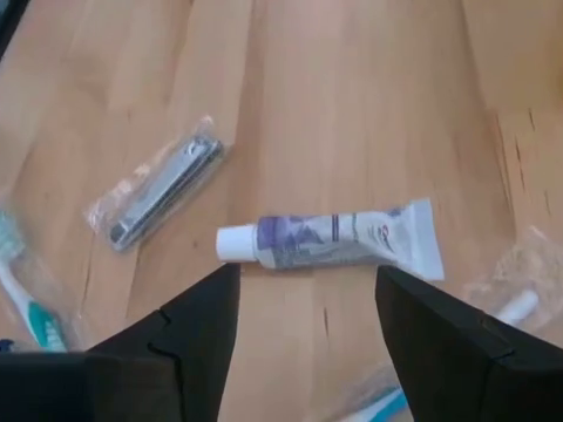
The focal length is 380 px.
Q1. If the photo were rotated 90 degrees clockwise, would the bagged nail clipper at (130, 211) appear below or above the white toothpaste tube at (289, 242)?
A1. Above.

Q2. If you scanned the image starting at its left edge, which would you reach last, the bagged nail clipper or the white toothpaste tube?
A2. The white toothpaste tube.

